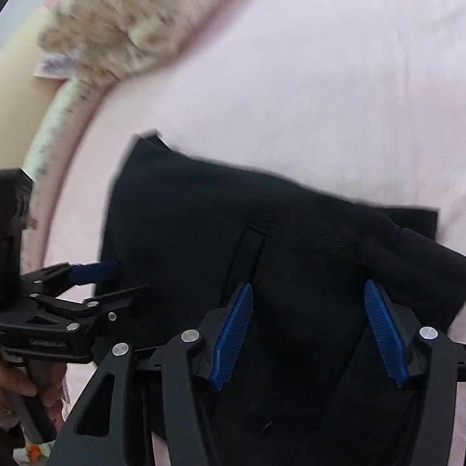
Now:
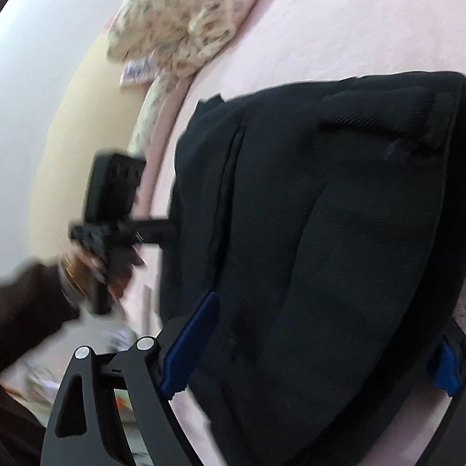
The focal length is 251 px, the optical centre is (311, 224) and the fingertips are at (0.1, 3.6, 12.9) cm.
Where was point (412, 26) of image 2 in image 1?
[393, 132]
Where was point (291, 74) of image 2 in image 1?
[254, 135]
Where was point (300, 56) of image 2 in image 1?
[265, 118]
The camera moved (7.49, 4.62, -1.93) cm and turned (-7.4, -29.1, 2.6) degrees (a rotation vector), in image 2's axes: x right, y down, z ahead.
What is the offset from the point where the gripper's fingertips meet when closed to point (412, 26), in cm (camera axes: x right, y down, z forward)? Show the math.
Same point in image 1: (393, 132)
Lens distortion: too large to triangulate
Depth ≈ 12.8 cm
Right of the camera ≈ 7.3 cm
Down from the camera ≈ -14.4 cm
From the fingertips = (right, down, depth) - fingertips = (7.3, -14.4, 12.8) - (0.1, 3.6, 12.9) = (7.2, -18.0, -0.1) cm
If I closed now, would that point be between the fingertips? no
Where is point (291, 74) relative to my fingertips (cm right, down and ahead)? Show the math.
Same point in image 1: (254, 135)
Lens distortion: significant, but it mostly cancels in the depth
Corrected for the turn = (254, 135) rotated by (7.4, 29.1, -2.6) degrees = (380, 95)
Parallax in x = 380 - 291 = 89 px
Pixels from centre = 380 - 311 = 69 px
Depth = (focal length · move right - pixels from centre · move ahead) / parallax = (251 · 7.49 - 69 · (-1.93)) / 89 = (1879.99 - (-133.17)) / 89 = 2013.16 / 89 = 22.6 cm
Right of the camera ≈ -2.0 cm
Down from the camera ≈ -15.6 cm
From the fingertips = (right, down, depth) - fingertips = (-2.0, -15.6, 22.6) - (0.1, 3.6, 12.9) = (-2.1, -19.2, 9.7) cm
If I closed now, would that point be between the fingertips? no
